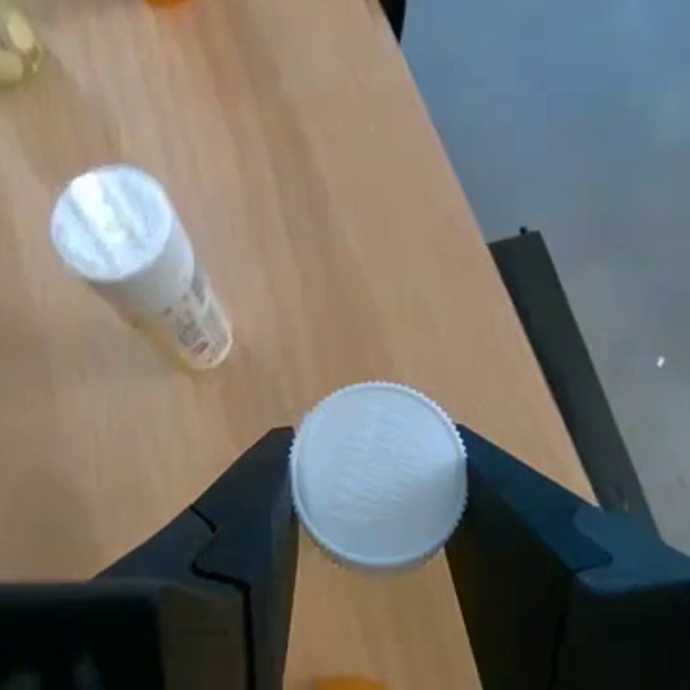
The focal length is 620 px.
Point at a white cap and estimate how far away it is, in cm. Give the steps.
Pixel: (380, 453)
Opposite edges: (373, 382), (382, 568)
Size in the image = √((382 − 373)² + (568 − 382)²) = 186 px
Real size ≈ 2.6 cm
Depth = focal length × real size / size in the image = 620 × 2.6 / 186 = 8.7 cm
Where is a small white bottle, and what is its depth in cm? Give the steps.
Pixel: (115, 227)
Opposite edges: (101, 294), (190, 249)
Size in the image = √((190 − 101)² + (294 − 249)²) = 100 px
Real size ≈ 1.6 cm
Depth = focal length × real size / size in the image = 620 × 1.6 / 100 = 9.9 cm
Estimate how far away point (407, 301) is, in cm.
16.3
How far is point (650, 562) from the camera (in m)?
0.061
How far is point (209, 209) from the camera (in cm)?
16.8
